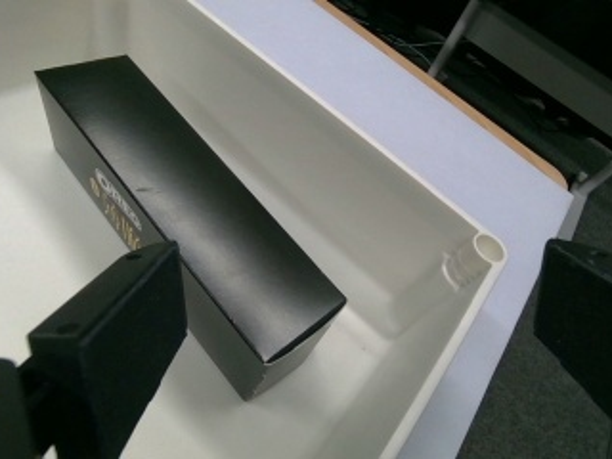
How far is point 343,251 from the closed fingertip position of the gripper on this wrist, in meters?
0.15

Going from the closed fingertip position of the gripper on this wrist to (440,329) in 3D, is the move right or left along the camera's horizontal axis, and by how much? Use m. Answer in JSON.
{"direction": "right", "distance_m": 0.047}

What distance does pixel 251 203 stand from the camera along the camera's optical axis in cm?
19.9

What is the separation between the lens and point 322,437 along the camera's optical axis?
20.3 centimetres

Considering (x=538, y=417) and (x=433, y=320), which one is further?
(x=538, y=417)

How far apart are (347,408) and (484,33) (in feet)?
6.06

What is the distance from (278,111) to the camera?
0.24 m

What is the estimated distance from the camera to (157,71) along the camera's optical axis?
0.946 feet

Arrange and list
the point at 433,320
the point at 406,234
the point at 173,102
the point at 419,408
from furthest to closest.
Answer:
the point at 173,102
the point at 406,234
the point at 433,320
the point at 419,408

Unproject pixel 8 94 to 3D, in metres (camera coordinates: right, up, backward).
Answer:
(-0.184, 0.083, -0.263)

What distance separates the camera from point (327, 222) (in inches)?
10.34

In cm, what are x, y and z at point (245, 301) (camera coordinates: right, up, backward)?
(-2.4, -2.9, -17.0)

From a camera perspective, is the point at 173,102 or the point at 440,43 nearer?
the point at 173,102

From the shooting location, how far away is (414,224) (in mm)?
223

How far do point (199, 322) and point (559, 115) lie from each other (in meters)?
2.31

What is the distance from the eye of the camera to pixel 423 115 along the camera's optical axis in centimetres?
40.1

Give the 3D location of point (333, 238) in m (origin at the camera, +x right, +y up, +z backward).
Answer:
(0.018, -0.006, -0.266)

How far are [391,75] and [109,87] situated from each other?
293 mm

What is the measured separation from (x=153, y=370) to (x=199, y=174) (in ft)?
0.43

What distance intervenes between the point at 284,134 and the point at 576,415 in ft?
4.20

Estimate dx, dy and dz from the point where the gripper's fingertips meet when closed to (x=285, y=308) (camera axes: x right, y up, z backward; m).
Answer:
(-0.022, -0.027, -0.062)

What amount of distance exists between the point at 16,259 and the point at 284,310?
0.459 feet

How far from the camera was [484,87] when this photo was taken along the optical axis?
6.650 ft

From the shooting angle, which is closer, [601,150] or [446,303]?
[446,303]

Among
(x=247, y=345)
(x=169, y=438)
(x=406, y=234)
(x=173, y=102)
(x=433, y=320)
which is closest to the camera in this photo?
(x=247, y=345)

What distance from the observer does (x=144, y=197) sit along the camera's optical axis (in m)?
0.18

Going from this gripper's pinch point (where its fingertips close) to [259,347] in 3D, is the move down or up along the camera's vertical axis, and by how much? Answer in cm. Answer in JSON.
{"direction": "down", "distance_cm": 3.9}
